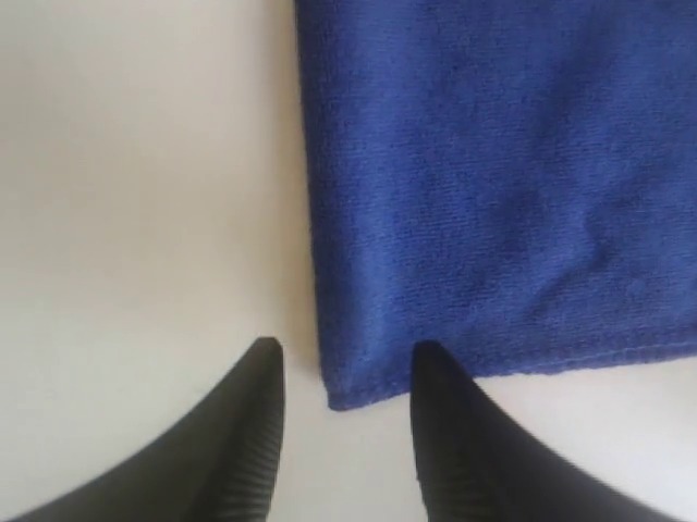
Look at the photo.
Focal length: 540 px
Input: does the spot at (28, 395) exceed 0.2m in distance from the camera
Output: No.
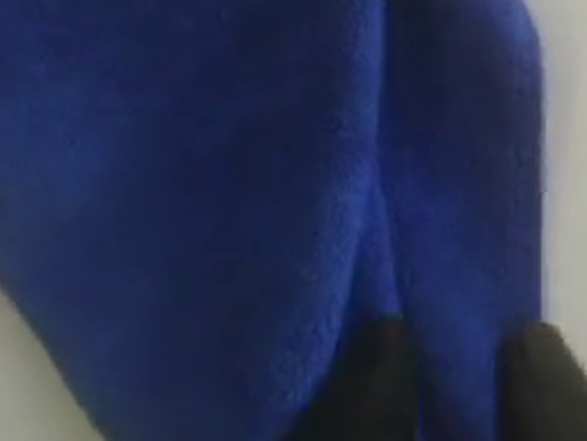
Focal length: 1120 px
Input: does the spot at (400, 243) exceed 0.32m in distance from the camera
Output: No.
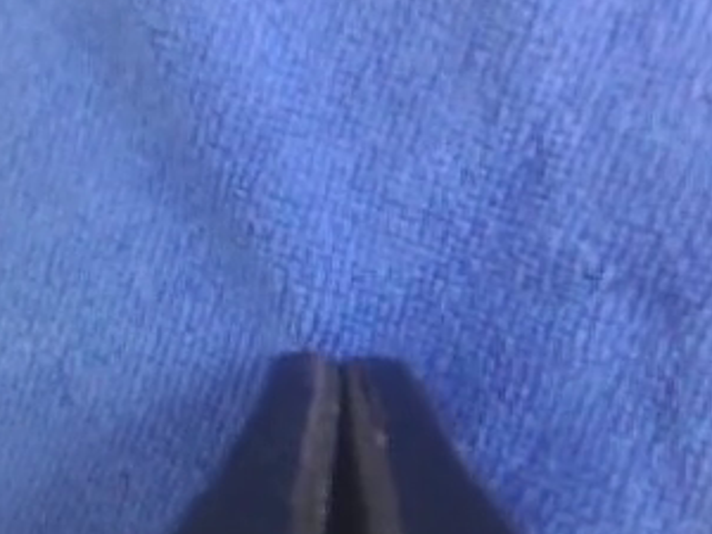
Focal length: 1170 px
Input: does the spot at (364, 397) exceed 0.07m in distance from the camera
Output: Yes.
